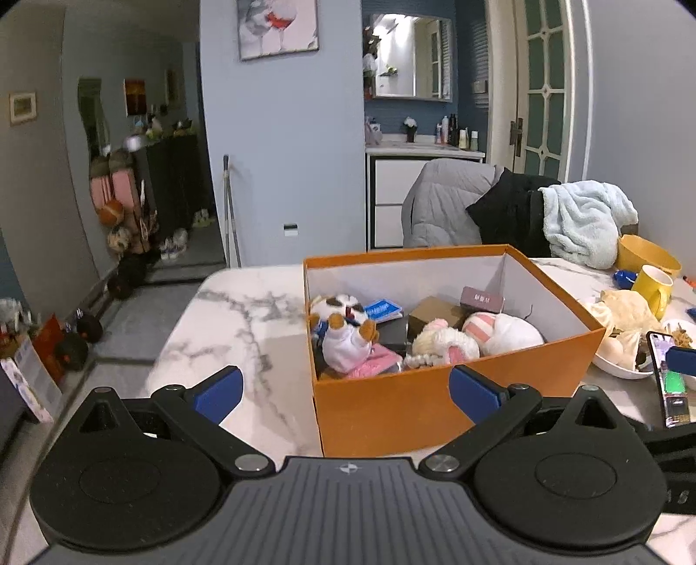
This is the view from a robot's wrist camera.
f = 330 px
Find the blue card. Give the pixel, then the depth in centimetres. If something is missing from the image, reply "can't see it". (383, 310), 41.9 cm
Find a pink-striped plush and give the pixel. If something is missing from the image, reply "can't see it". (500, 333)
Find a white plush and give the pixel. If something is missing from the image, reply "can't see it". (443, 343)
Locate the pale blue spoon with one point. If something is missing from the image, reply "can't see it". can't see it
